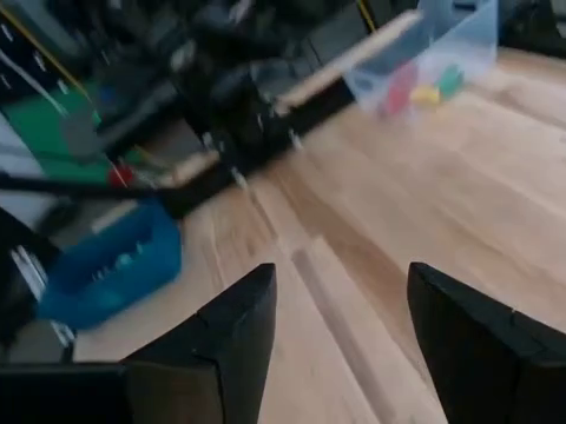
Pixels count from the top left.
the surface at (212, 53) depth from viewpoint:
15.2 in
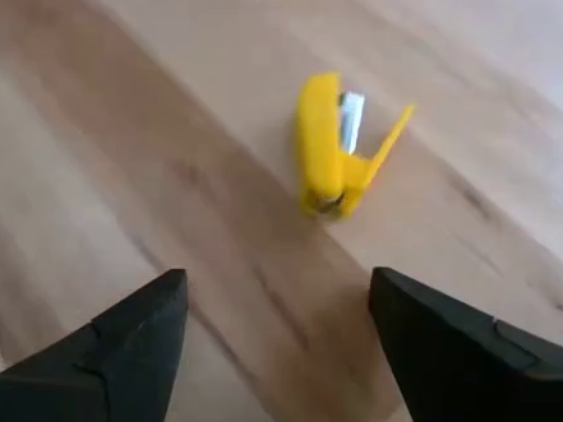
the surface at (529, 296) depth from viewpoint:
4.6 in
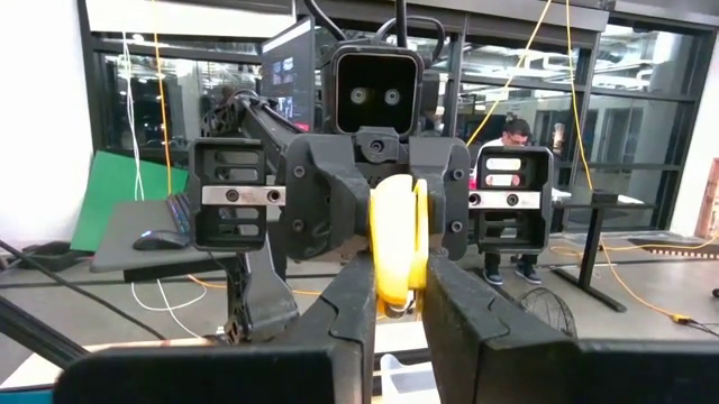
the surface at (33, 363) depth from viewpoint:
22.3 in
